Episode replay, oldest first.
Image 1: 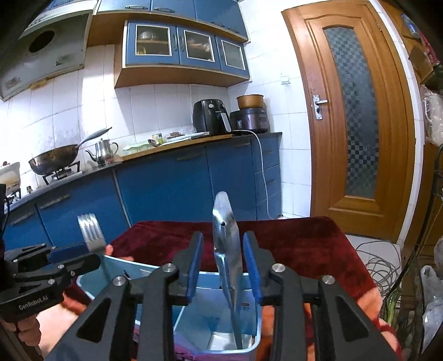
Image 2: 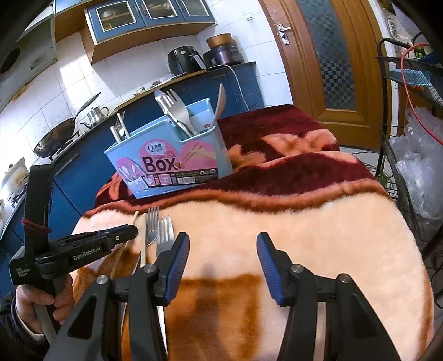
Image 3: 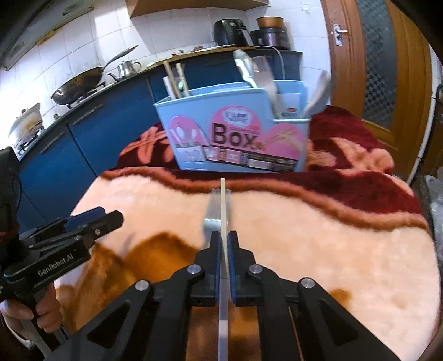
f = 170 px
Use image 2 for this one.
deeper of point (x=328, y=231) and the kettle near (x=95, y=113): kettle near (x=95, y=113)
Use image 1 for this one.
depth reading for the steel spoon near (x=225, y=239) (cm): 11.5
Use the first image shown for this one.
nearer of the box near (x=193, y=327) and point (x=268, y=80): box near (x=193, y=327)
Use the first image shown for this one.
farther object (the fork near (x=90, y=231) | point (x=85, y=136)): point (x=85, y=136)
